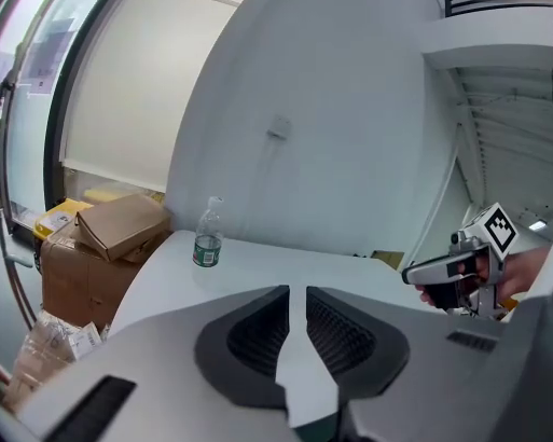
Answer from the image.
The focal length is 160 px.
Say the depth of the point at 174,202. (Unit: mm) Answer: 591
depth from camera for the point at 384,267
(Unit: mm) Answer: 788
Compute the depth of the point at 233,184 in camera coordinates. (Unit: mm) Answer: 651
camera distance: the point at 396,144 less than the point at 393,284? (yes/no) Answer: No.
Can you tell if the point at 306,139 is closer to the camera than the point at 278,243? (yes/no) Answer: Yes.
Can you estimate how far the point at 174,202 is from the point at 306,139? (Unit: mm) Answer: 608
